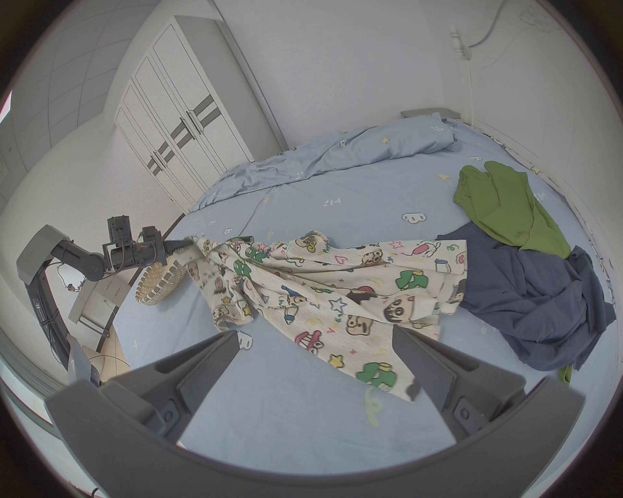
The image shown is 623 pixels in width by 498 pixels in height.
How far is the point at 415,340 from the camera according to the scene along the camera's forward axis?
0.221 ft

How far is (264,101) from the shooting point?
1249 millimetres

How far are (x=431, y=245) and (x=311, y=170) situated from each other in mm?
546

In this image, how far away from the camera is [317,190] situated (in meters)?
0.556

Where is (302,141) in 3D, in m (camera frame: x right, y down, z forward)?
(-0.082, -1.082, 1.510)

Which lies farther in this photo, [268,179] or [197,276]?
[268,179]

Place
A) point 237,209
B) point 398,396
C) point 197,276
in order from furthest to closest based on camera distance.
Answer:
1. point 237,209
2. point 197,276
3. point 398,396

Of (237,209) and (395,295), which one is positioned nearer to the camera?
(395,295)

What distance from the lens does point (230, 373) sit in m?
0.242

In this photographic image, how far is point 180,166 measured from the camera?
55.54 inches

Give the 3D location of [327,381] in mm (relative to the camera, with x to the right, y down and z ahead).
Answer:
(23, 182, 195)

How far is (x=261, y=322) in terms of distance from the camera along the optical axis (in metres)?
0.299

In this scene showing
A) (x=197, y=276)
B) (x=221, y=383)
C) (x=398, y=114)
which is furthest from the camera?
(x=398, y=114)

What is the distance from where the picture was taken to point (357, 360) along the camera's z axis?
0.197 meters

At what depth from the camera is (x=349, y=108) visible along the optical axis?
1.178m

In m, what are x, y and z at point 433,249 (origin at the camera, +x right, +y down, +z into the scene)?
(0.207, -0.001, 0.249)

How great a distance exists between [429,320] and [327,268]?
0.185 metres

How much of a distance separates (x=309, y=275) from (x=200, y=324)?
0.999 feet

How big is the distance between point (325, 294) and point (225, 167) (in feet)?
5.243

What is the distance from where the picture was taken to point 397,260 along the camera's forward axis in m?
0.266

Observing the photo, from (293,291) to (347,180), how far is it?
420 millimetres

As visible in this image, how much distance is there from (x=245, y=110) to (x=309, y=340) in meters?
1.679

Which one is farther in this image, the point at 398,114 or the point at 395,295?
the point at 398,114
